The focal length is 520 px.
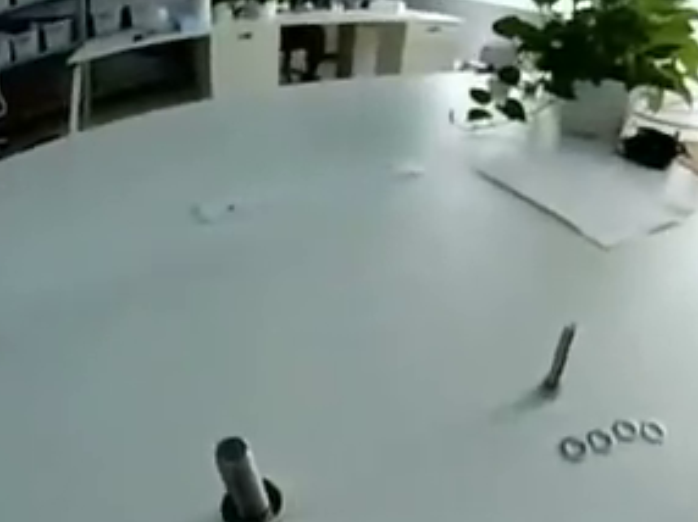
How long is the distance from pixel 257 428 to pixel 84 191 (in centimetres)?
55.7

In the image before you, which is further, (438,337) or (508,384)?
(438,337)

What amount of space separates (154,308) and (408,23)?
315.2 centimetres

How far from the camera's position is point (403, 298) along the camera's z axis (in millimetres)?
451

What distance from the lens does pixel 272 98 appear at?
1082mm

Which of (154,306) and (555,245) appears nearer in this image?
(154,306)

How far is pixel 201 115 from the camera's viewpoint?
99.6 cm

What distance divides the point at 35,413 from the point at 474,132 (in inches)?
30.51

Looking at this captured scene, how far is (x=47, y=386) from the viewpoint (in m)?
0.372

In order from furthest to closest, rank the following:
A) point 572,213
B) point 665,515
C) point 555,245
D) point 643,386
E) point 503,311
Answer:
point 572,213 > point 555,245 > point 503,311 > point 643,386 > point 665,515

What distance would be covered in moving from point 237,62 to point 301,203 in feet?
8.462

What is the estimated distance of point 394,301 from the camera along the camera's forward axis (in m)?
0.448

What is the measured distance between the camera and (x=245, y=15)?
10.827 ft

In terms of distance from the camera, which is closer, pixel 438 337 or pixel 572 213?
pixel 438 337

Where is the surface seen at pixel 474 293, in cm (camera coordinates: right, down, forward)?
(11.4, 2.9, 45.8)

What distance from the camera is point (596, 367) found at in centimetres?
37.1

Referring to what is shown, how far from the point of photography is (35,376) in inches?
15.06

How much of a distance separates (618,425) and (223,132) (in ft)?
2.577

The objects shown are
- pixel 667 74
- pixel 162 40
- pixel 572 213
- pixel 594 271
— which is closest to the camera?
pixel 594 271

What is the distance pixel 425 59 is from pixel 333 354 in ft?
10.700

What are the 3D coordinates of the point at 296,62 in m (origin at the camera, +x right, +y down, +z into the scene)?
(-0.505, -1.707, 4.206)

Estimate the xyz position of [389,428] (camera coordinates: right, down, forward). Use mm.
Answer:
(25, 110, 328)

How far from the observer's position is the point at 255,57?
2.878 m
